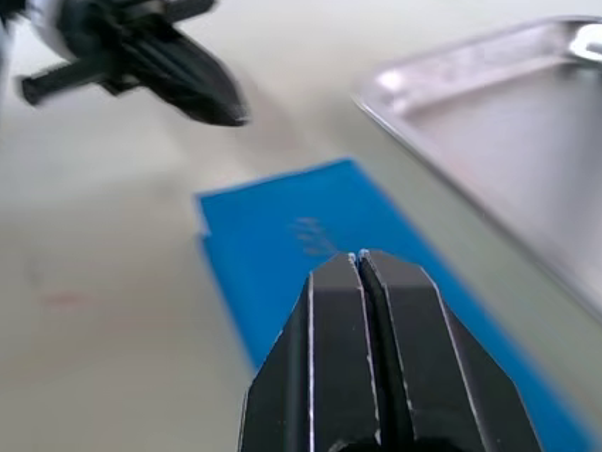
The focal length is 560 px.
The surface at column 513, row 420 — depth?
~6.1 cm
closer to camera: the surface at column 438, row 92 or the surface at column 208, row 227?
The surface at column 208, row 227
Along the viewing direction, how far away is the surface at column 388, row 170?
~30.9 cm
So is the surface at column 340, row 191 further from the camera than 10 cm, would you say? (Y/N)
Y
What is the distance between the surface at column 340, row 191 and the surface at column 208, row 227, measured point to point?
~6.1 cm
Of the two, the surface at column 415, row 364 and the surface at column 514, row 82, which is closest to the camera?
The surface at column 415, row 364
